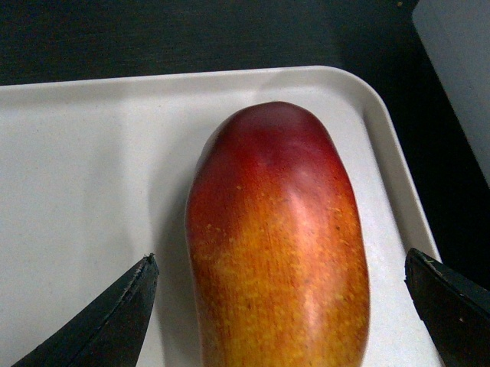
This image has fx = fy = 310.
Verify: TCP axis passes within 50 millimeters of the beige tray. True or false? False
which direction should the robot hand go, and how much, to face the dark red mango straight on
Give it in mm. left by 2, up by 18
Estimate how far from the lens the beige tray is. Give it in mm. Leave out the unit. 151
